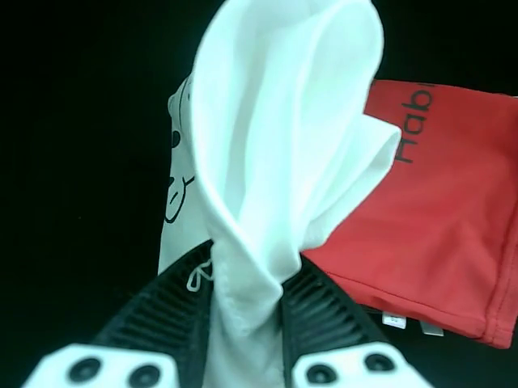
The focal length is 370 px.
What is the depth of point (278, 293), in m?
0.103
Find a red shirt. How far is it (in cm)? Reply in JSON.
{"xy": [440, 209], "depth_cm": 22.7}
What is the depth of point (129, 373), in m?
0.072
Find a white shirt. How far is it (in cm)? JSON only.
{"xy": [279, 153], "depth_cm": 11.8}
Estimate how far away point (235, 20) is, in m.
0.119
